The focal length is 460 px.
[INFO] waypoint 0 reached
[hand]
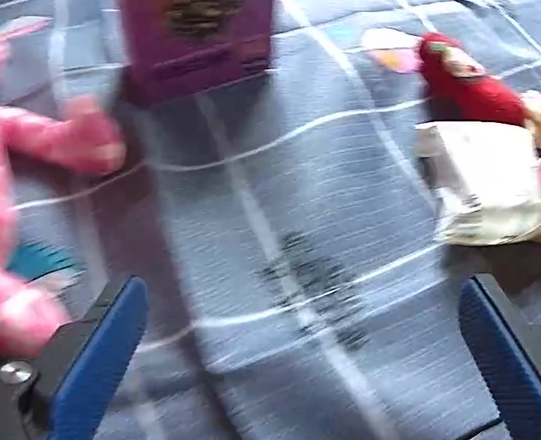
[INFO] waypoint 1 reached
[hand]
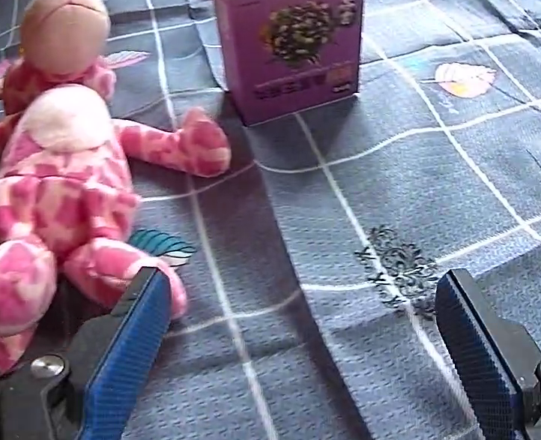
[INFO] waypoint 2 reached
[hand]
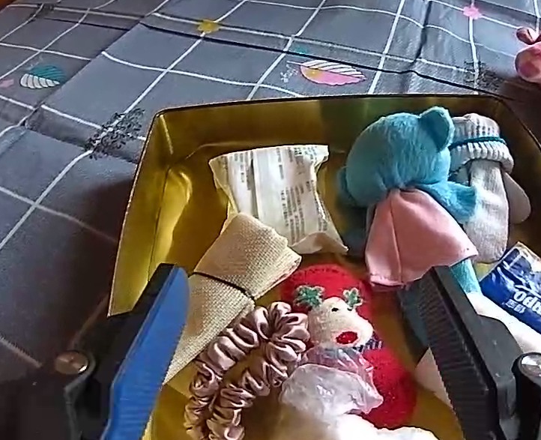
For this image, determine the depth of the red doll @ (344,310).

0.227 meters.

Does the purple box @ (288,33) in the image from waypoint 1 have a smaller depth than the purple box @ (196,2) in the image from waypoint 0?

No.

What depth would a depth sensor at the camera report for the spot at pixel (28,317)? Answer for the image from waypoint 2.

0.266 meters.

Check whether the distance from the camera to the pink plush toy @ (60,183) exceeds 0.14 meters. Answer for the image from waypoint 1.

Yes.

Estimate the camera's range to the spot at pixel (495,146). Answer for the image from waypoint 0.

0.259 meters.

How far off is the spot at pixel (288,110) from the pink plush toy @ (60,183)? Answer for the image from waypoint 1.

0.195 meters.

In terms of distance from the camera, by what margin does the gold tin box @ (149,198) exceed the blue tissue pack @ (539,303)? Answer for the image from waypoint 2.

0.072 meters.

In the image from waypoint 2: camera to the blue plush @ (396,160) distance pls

0.267 meters.

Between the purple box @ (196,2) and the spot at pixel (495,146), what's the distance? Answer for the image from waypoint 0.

0.203 meters.

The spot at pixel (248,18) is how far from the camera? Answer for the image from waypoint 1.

0.285 meters.

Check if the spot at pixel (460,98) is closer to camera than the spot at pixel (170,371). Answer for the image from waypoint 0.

No.

